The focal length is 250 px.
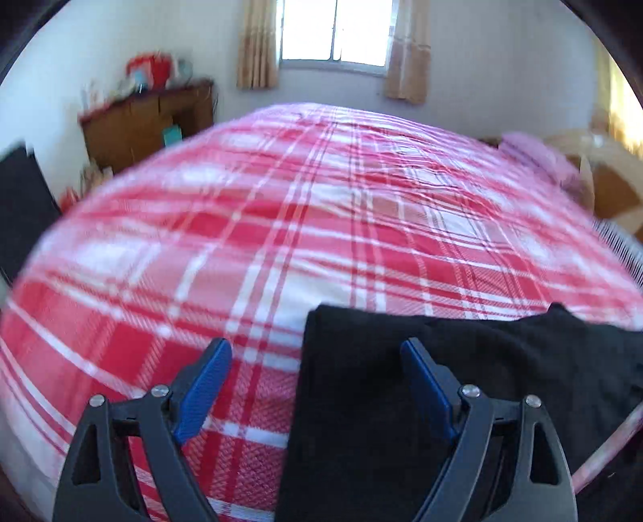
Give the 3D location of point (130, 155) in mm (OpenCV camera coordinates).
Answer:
(-1126, -723, 1066)

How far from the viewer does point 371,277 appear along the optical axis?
168mm

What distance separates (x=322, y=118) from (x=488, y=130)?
2.042m

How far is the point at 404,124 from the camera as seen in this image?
0.864 metres

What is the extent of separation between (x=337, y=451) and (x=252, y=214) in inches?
7.11

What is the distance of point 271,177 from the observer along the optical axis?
0.263 metres

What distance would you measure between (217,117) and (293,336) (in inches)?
97.99

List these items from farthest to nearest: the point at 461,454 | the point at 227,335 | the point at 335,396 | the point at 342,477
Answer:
the point at 227,335, the point at 335,396, the point at 342,477, the point at 461,454

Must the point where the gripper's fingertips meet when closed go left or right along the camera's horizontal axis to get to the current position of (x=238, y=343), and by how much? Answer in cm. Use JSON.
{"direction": "left", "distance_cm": 3.7}

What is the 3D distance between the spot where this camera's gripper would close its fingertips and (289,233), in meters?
0.089

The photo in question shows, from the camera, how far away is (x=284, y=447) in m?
0.084

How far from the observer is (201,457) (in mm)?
74

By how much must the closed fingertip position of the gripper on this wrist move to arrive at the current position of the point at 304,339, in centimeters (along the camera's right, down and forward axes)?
(-0.4, -0.4, -1.8)

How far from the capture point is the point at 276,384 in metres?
0.104

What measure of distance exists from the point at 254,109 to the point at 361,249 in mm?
2274

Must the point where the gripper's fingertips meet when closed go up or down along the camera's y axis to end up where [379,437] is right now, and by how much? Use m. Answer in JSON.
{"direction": "down", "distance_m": 0.035}

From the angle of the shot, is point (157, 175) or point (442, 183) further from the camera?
point (442, 183)

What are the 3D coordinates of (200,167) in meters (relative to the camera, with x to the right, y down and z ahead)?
(-0.142, -0.132, 0.263)

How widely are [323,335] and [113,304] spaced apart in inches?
4.92

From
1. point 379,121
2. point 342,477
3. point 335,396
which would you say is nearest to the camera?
point 342,477

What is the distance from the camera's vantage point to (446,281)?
179 millimetres

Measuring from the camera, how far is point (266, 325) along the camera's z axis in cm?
12.5

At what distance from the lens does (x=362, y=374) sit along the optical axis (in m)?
0.103

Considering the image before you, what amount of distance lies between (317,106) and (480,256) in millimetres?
1117

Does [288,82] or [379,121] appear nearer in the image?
[379,121]

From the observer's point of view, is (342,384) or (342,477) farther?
(342,384)

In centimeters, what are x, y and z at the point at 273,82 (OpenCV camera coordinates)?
(-34.4, -162.2, 159.5)
